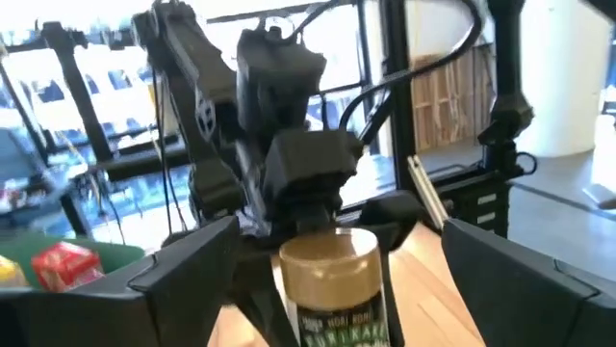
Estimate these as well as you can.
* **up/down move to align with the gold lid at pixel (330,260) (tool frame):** 1.5 inches down
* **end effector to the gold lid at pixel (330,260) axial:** 1.4 inches
